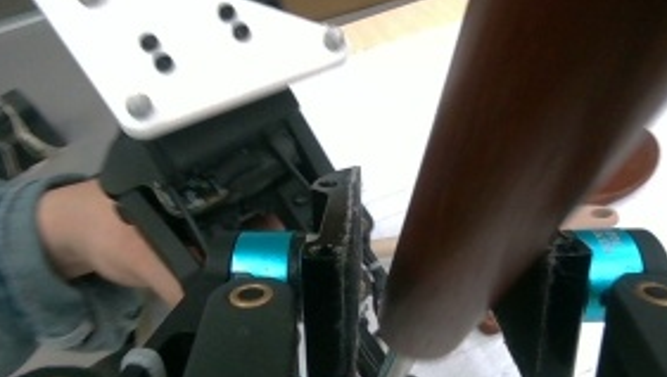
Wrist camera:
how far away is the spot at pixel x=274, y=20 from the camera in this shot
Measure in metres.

~0.14 metres.

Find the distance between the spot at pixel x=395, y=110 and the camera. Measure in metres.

~0.47 metres.

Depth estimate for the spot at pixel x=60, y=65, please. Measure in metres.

~2.17 metres.

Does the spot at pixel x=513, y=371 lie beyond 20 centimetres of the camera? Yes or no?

Yes.

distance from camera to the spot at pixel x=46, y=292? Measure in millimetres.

~256 millimetres.

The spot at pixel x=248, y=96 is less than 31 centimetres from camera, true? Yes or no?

Yes.

